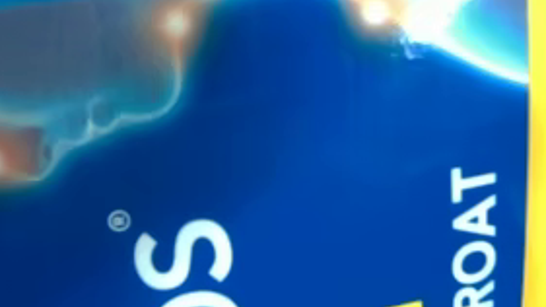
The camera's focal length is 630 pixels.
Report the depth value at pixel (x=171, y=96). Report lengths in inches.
2
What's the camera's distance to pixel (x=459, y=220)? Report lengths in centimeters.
6
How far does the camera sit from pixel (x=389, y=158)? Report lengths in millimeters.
55
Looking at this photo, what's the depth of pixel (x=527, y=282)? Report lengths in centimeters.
6
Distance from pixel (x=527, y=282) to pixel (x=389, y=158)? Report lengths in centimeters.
2
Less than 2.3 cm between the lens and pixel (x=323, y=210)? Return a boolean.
false
